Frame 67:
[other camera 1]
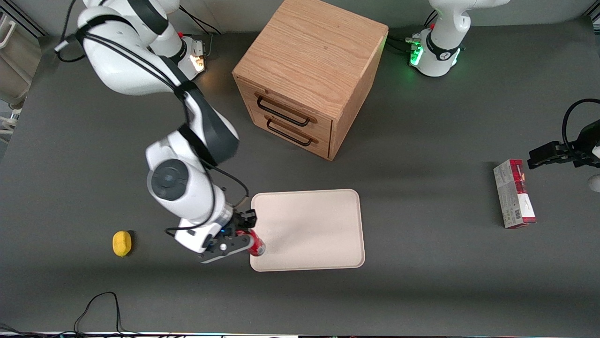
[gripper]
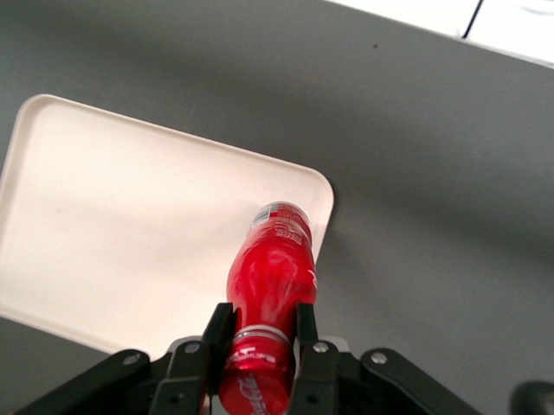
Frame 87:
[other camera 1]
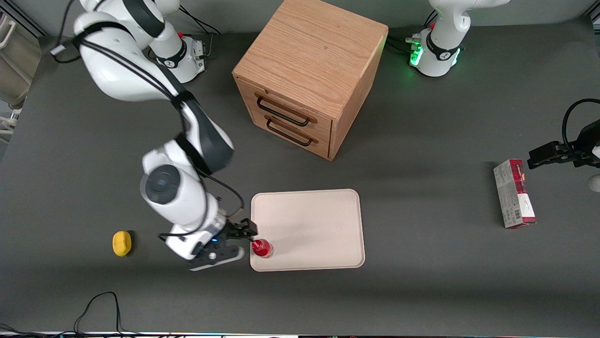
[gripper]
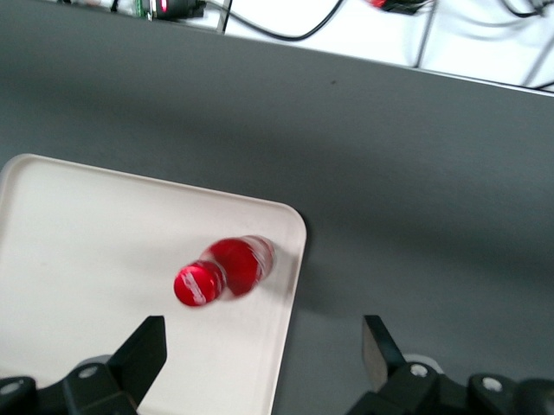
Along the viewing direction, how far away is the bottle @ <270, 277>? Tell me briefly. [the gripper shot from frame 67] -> The camera is separated from the bottle @ <270, 277> by 155mm.
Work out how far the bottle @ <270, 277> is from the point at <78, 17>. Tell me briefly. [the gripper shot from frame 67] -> Measured point to point, the bottle @ <270, 277> and the point at <78, 17> are 432mm apart.
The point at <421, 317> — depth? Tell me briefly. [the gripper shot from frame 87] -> Looking through the camera, the point at <421, 317> is about 377mm away.
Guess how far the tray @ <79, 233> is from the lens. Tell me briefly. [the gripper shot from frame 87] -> From the lens, the tray @ <79, 233> is about 418mm away.
